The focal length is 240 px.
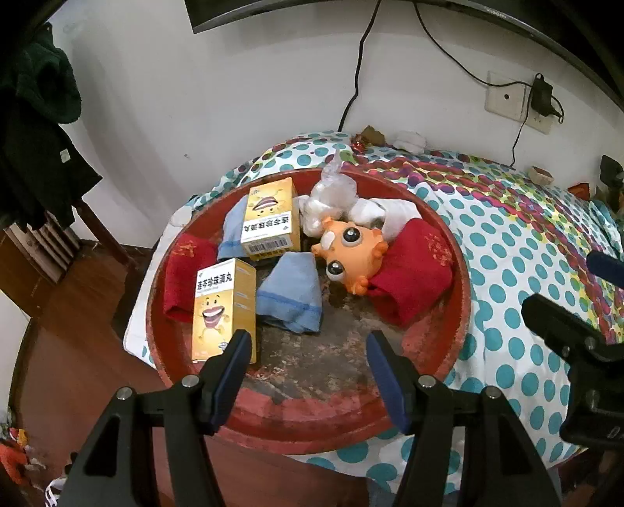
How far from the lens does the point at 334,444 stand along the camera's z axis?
123 millimetres

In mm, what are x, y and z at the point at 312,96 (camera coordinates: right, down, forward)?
(9, -350, 396)

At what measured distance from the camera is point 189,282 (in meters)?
0.226

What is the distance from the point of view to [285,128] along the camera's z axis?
470 mm

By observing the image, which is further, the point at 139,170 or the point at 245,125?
the point at 139,170

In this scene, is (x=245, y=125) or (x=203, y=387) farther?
(x=245, y=125)

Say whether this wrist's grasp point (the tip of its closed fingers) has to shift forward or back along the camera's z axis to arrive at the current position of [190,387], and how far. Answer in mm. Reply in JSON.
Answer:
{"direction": "back", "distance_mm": 61}

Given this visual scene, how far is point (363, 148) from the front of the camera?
41.0 centimetres

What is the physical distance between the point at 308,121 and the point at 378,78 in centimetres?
18.1

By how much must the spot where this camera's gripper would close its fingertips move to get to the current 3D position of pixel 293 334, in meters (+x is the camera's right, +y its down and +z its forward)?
(-0.014, 0.027, 0.090)

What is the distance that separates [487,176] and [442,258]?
0.314 metres

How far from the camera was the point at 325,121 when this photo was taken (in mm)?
437

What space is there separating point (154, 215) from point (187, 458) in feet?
3.563

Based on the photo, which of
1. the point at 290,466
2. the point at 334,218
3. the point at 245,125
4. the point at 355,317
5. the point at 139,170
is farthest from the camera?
the point at 139,170

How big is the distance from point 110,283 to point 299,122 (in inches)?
63.53

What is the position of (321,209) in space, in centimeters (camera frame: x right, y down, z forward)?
(1.4, -6.3, 25.0)

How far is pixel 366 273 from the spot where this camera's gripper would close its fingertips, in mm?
83

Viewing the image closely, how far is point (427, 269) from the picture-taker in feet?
0.604

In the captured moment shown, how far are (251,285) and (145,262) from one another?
523 mm

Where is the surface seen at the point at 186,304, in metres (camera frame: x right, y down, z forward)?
(-0.118, 0.035, 0.211)

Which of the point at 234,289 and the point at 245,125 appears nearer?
the point at 234,289

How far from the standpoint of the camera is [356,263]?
0.190m

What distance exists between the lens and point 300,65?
1.124ft

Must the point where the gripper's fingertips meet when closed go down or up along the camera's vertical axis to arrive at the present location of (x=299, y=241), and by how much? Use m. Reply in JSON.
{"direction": "up", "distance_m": 0.061}

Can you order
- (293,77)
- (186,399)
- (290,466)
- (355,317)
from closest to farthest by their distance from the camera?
(186,399) < (355,317) < (293,77) < (290,466)

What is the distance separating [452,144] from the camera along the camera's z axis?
0.385 meters

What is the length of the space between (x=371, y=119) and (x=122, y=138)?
80.6 centimetres
